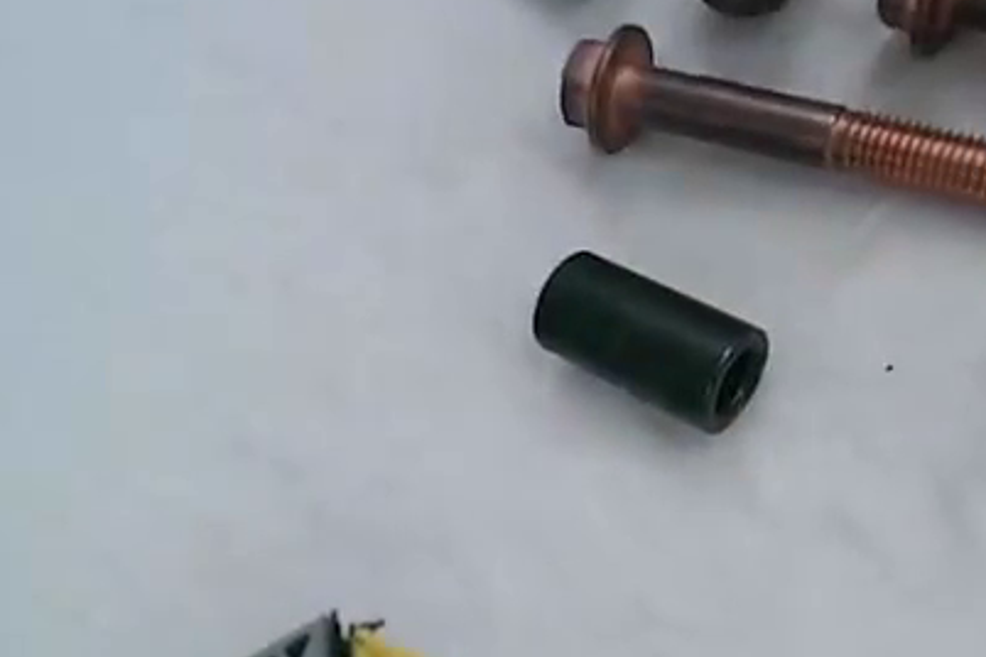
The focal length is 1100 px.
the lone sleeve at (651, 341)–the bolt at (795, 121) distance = 42 mm
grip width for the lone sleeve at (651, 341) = 18 mm
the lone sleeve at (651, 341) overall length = 40 mm
